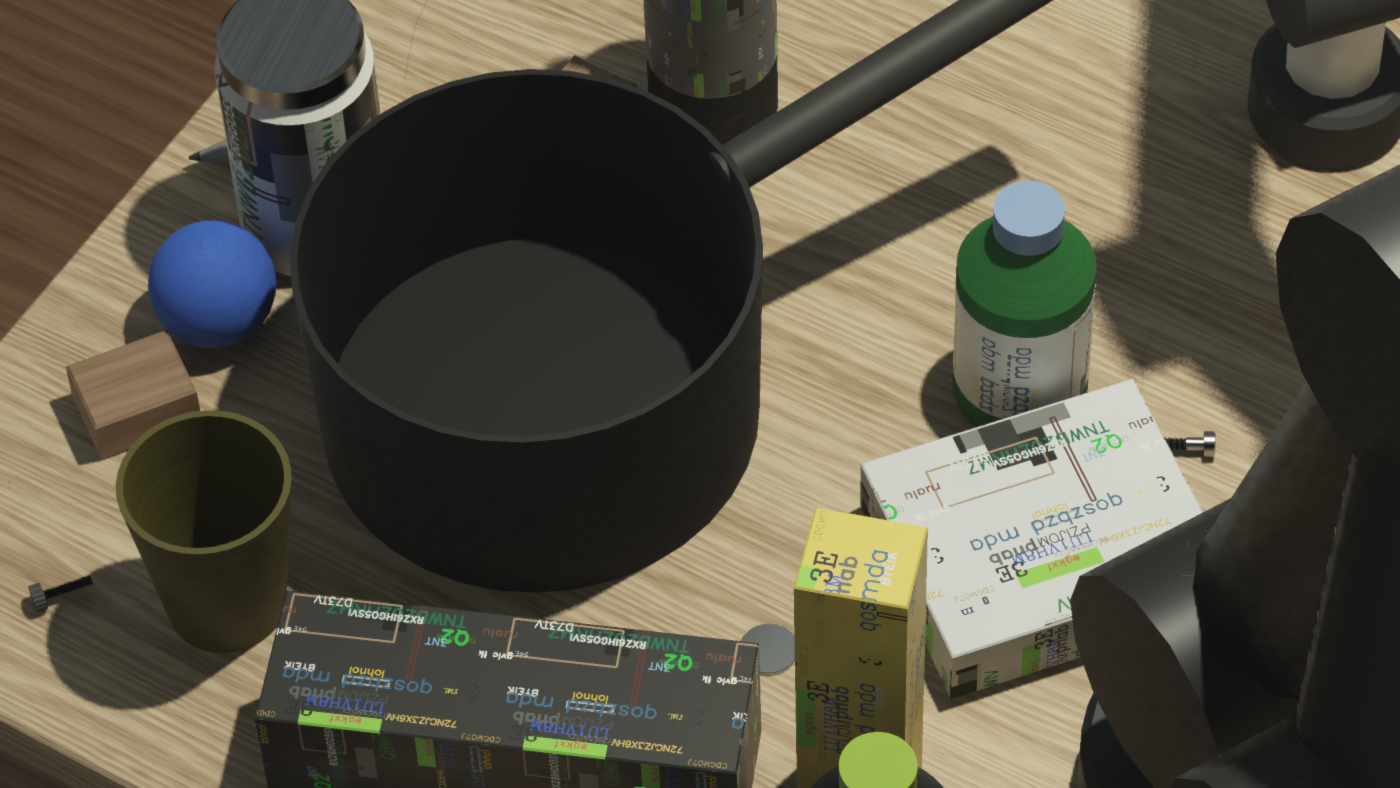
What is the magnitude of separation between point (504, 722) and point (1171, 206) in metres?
0.436

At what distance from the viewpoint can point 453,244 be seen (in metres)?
2.099

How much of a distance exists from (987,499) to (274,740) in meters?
0.323

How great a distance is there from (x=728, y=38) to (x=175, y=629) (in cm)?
36.2

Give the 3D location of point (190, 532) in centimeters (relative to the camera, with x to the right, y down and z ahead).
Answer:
(-21.8, 5.9, 199.4)

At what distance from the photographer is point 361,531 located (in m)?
2.022

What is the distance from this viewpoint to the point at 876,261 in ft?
6.898

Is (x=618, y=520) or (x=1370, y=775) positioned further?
(x=618, y=520)

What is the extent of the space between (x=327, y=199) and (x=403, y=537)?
149 millimetres

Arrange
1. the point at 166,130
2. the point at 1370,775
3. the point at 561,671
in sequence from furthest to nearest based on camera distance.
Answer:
the point at 166,130
the point at 561,671
the point at 1370,775

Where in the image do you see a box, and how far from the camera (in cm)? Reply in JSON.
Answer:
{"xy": [858, 637], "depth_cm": 180.2}

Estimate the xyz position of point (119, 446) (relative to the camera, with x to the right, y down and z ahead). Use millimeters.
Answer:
(-255, 23, 2045)

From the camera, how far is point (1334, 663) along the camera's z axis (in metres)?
1.559

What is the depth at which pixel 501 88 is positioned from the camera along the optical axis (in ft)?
6.654

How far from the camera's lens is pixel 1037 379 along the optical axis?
2.006m

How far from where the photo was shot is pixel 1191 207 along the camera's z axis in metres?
2.116

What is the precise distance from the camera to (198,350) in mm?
2082
